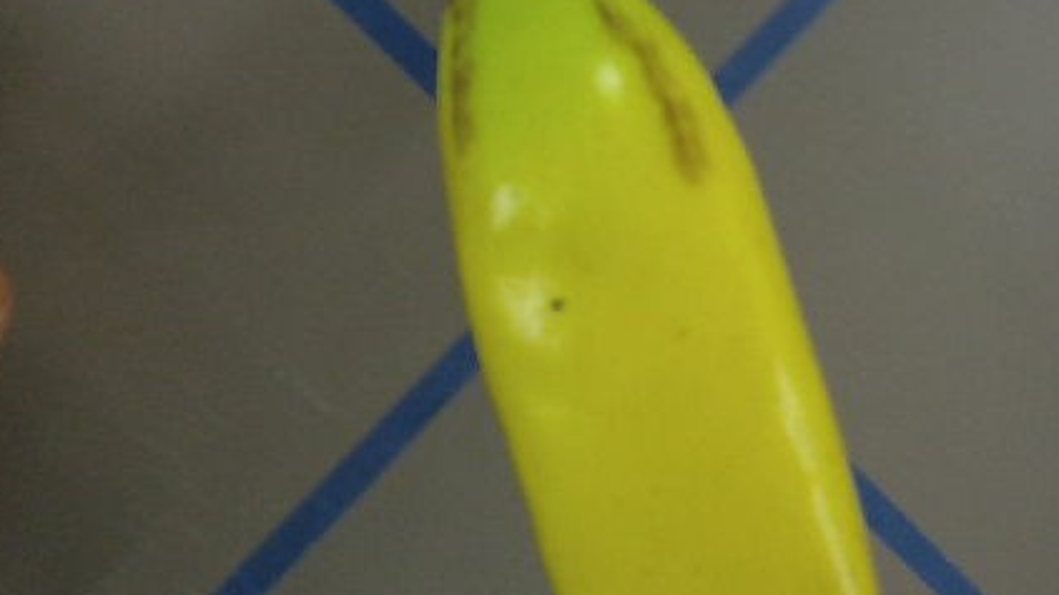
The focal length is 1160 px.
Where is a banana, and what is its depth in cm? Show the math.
Position in the image: (651, 367)
Opposite edges: (490, 393), (796, 305)
Span in pixels = √((796 - 490)² + (393 - 305)²) = 318 px
Actual span ≈ 4.0 cm
Distance from the camera = focal length · actual span / span in pixels = 1160 · 4.0 / 318 = 14.6 cm
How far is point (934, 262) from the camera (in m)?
0.345
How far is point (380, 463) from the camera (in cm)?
30.9
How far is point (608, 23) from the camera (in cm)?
13.8
